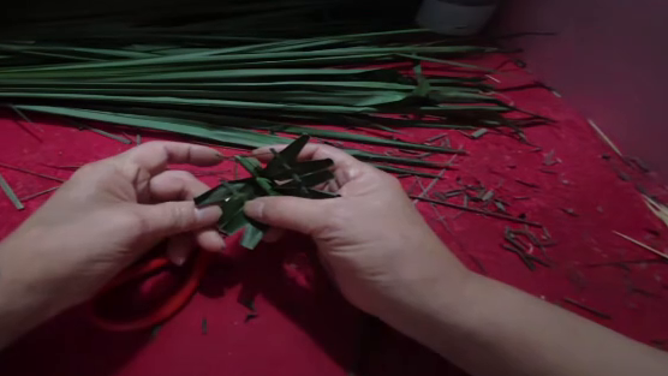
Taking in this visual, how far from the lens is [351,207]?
7.57 inches

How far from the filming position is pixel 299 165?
0.215m

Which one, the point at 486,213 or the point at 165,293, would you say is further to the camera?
the point at 486,213

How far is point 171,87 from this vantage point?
0.318 meters

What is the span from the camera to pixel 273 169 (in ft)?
0.715

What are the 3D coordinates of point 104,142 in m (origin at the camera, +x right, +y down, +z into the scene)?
(-0.197, -0.048, 0.296)

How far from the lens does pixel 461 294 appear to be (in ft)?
0.614

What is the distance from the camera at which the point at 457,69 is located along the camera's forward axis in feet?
1.375

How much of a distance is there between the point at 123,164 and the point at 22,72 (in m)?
0.263

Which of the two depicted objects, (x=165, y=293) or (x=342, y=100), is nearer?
(x=165, y=293)

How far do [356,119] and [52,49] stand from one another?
327 mm

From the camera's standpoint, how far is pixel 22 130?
28.6 centimetres

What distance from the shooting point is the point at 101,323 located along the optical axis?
213mm

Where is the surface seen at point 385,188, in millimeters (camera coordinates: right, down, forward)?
(25, -1, 209)

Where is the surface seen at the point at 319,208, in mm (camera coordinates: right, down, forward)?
(-8, 12, 191)

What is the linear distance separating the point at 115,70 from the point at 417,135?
296 millimetres

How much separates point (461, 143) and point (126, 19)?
15.51 inches

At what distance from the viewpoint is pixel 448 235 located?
295mm

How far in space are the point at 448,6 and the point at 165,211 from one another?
0.442 m

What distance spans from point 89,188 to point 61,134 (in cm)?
19.3
